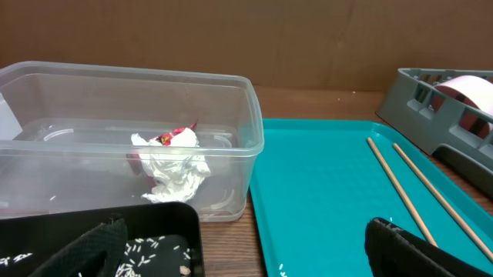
The black tray at x=36, y=235 left of the gripper?
Yes.

Tell me how much farther the gripper must advance to line up with the black tray at x=36, y=235. Report lengths in cm. Use a full sentence.
The forward distance from the fingertips along the approach axis to the black tray at x=36, y=235 is 9.2 centimeters.

How far across, left or right, is the teal tray at x=322, y=189 from the jaws in cm? Use a full sentence.
To be in line with the teal tray at x=322, y=189, the fingertips should slide 10.3 centimeters to the right.

Robot, how far forward along the approach axis is the teal tray at x=322, y=189 from your fingertips in cm? Use a full sentence.
The approach-axis offset between the TCP and the teal tray at x=322, y=189 is 20.6 centimeters.

In the wrist image, what vertical offset does the black tray at x=36, y=235 have from the end effector's pointing axis in cm? Use a full sentence.
Seen from the wrist camera, the black tray at x=36, y=235 sits off the gripper axis vertically, at 10.4 centimeters down.

